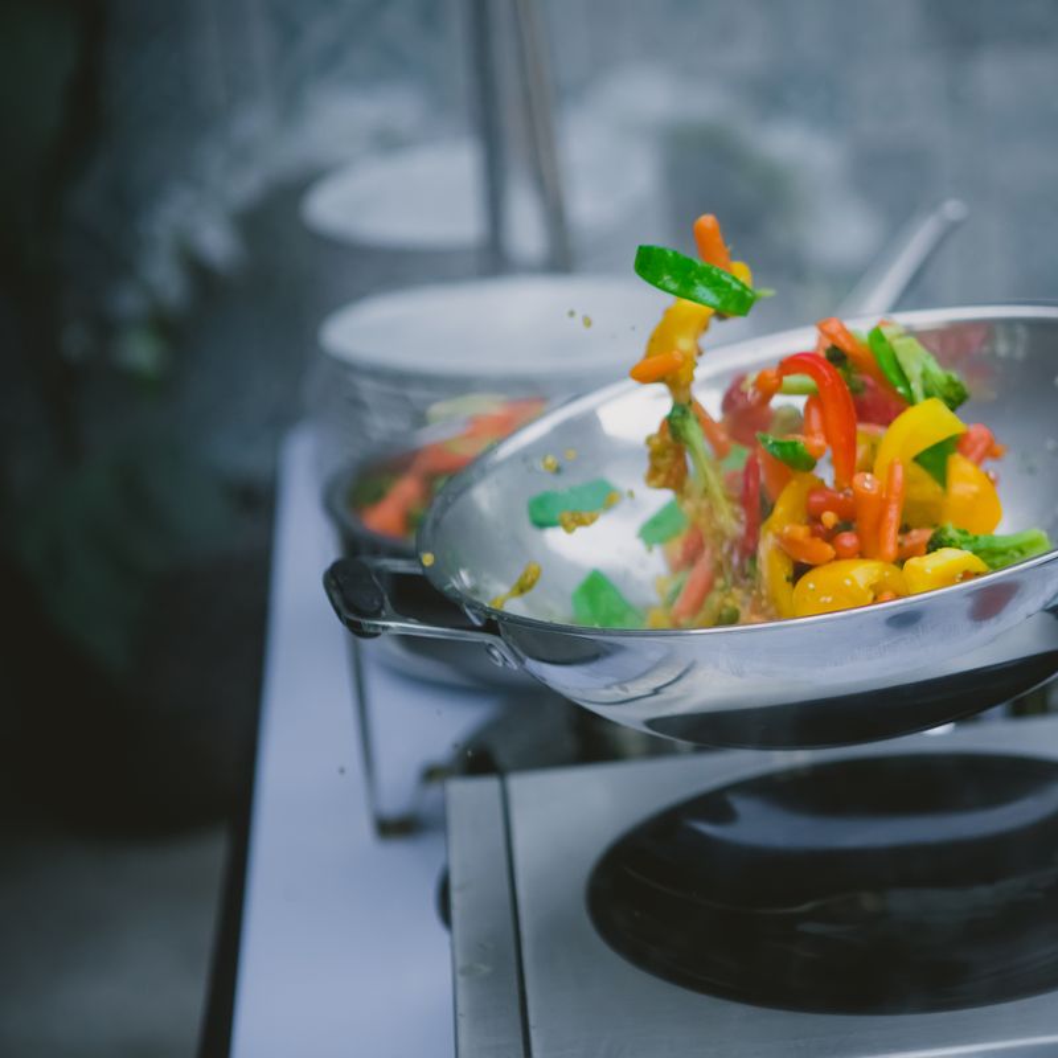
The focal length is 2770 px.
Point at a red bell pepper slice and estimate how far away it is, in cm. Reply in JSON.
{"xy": [831, 410], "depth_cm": 121.2}
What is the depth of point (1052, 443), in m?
1.35
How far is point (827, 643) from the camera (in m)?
1.09
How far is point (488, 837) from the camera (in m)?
1.29
